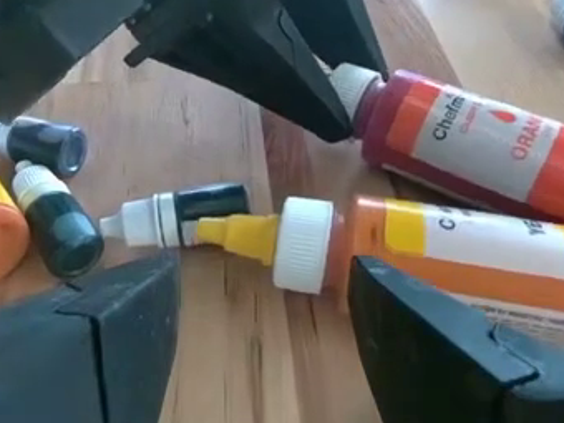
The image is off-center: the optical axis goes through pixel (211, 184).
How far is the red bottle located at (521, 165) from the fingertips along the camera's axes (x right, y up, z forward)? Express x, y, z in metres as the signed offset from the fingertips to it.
(0.078, 0.024, 0.049)
